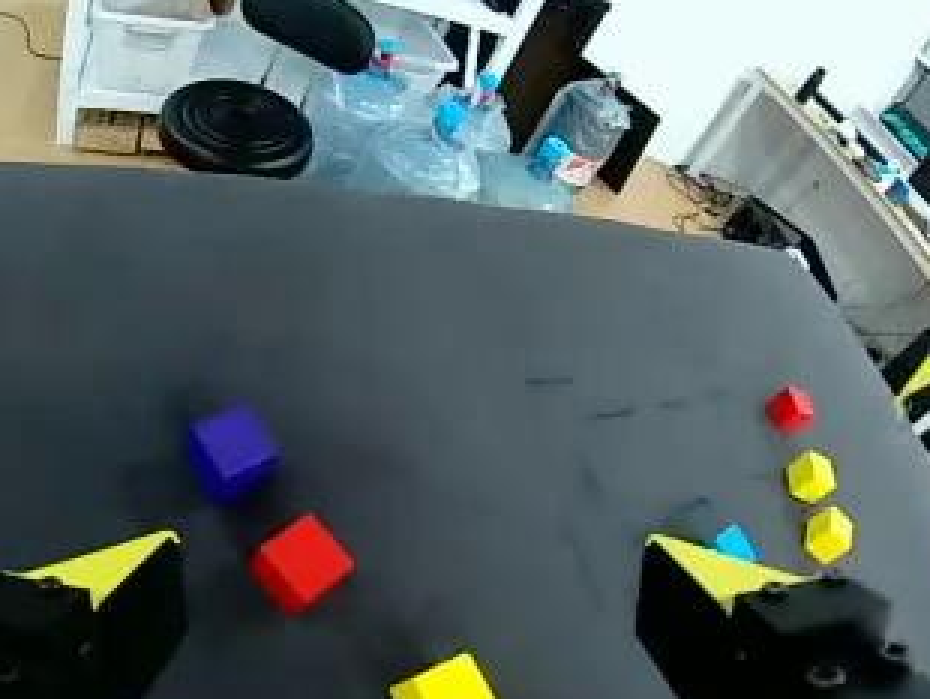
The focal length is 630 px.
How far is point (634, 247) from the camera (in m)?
0.610
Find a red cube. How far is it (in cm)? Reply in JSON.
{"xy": [304, 562], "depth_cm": 24.8}
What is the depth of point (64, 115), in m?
1.365
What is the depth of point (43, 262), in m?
0.320
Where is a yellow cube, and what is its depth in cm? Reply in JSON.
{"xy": [445, 697], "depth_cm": 22.8}
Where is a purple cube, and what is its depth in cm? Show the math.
Position in the image: (232, 448)
Opposite edges: (213, 414), (251, 489)
Span in pixels = sqrt((251 - 213)^2 + (489 - 414)^2) = 84 px
Real span: about 3.8 cm
Distance from the camera = focal length * real span / span in pixels = 630 * 3.8 / 84 = 28.5 cm
